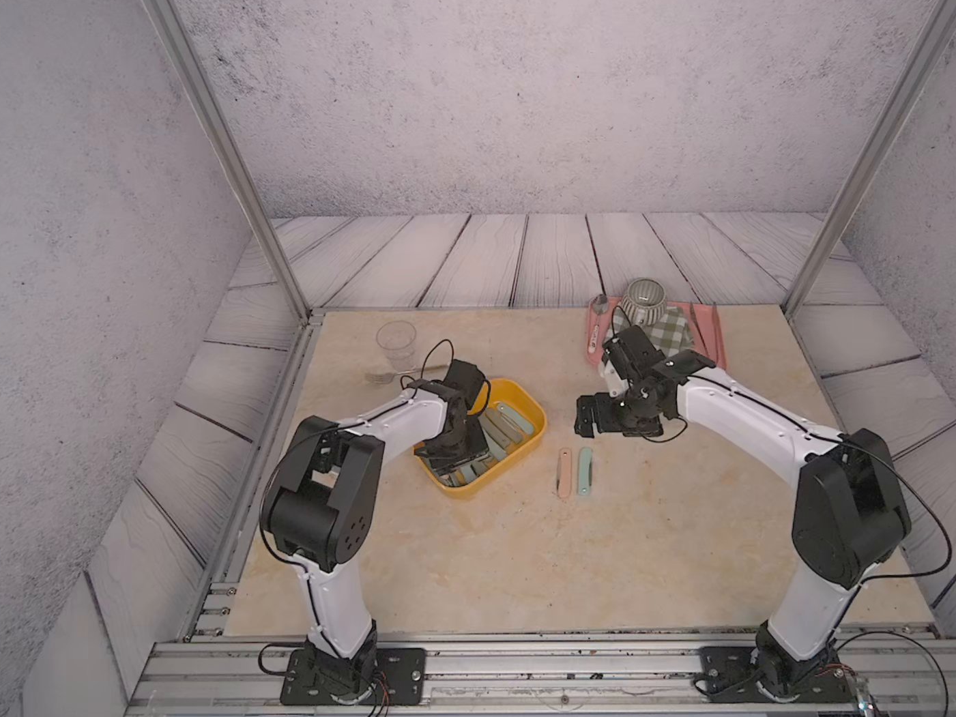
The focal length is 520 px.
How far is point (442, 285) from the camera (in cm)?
122.2
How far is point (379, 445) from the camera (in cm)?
52.2
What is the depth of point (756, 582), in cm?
83.7
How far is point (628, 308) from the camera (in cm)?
115.4
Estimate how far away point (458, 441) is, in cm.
81.6
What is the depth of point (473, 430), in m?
0.885
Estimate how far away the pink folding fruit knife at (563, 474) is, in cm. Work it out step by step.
Physical span ≈ 9.7 cm
Opposite edges: (563, 448), (563, 501)
Span in the image = 501 − 448 = 53 px
Depth = focal length × physical span / span in the image = 520 × 9.7 / 53 = 95.2 cm
